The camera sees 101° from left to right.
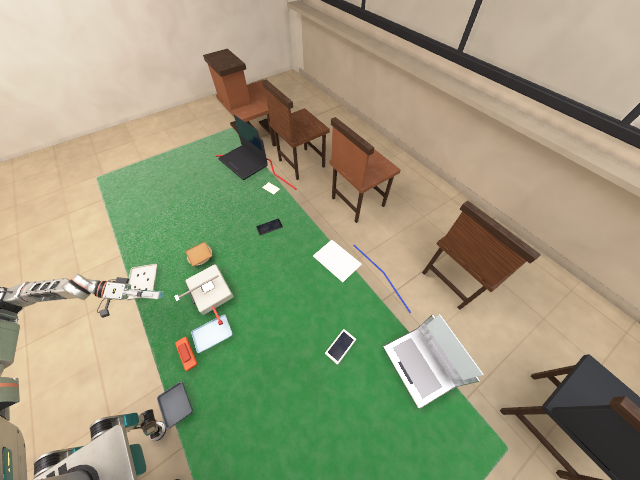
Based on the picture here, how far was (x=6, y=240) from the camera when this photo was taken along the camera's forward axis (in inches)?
93.82

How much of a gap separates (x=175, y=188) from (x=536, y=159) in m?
2.608

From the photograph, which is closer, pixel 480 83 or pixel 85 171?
pixel 480 83

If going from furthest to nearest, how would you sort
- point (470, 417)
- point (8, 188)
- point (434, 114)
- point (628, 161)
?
point (8, 188), point (434, 114), point (628, 161), point (470, 417)

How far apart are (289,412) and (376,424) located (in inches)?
13.33

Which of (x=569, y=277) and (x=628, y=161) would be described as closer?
(x=628, y=161)

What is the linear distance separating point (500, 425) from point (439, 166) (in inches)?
87.82

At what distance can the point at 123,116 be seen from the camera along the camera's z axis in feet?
10.967

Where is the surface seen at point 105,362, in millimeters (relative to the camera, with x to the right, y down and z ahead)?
(-1475, 843, 1819)

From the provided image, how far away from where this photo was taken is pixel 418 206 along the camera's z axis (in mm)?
2597

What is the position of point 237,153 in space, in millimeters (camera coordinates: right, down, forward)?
(-586, -614, 1877)

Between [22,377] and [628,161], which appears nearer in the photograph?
[628,161]

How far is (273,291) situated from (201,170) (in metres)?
1.055

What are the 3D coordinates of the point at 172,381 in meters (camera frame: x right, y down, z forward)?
(-0.612, 0.587, 1.097)

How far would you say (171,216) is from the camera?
62.42 inches

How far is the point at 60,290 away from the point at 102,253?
1681 mm

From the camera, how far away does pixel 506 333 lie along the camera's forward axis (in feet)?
6.304

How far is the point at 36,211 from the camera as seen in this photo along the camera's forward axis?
2571mm

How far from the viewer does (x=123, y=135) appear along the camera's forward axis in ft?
10.639

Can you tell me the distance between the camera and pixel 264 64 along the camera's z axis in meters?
3.898

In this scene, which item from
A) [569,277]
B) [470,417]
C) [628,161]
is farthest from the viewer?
[569,277]

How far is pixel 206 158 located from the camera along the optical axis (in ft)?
6.163

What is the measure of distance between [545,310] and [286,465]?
2144mm
